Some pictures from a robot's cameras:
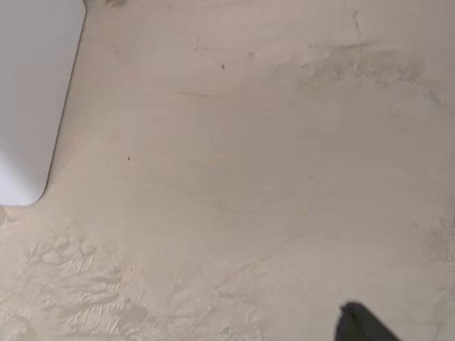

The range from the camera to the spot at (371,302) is 30.6 centimeters.
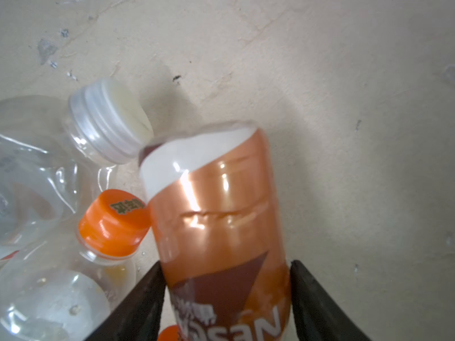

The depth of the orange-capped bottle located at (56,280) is 8.7 centimeters.
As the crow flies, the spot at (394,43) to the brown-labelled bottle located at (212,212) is 14.2 centimeters.
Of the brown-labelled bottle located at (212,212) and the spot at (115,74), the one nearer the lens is the brown-labelled bottle located at (212,212).
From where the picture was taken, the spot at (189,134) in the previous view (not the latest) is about 35.6 centimeters away.
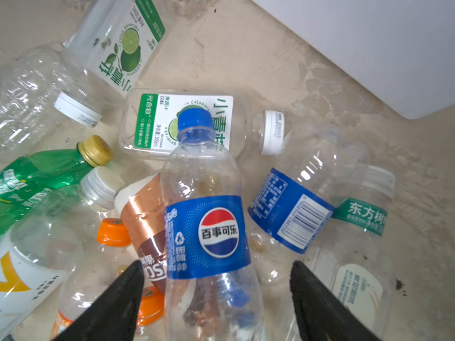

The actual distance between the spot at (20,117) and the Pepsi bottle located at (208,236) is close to 24.2 centimeters.
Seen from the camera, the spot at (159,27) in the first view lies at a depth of 39.9 centimeters.
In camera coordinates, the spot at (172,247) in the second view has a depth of 7.0 centimeters.
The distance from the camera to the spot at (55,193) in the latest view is 18.4 centimeters.
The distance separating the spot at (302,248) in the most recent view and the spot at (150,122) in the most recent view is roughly 16.8 centimeters.
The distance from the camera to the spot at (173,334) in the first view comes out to 30.3 centimeters.
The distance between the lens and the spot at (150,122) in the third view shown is 18.2 centimeters.
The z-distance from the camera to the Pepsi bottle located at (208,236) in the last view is 11.0 centimeters.
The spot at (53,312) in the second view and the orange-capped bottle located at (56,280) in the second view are 1.2 centimeters apart.
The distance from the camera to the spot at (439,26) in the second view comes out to 10.9 centimeters.
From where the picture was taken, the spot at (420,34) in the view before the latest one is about 11.0 centimeters away.
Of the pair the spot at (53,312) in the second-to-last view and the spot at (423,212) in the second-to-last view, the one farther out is the spot at (423,212) in the second-to-last view.
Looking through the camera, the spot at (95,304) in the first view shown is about 31.1 centimeters away.
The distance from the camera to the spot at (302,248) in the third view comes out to 14.9 centimeters.
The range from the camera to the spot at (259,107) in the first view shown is 36.1 centimeters.
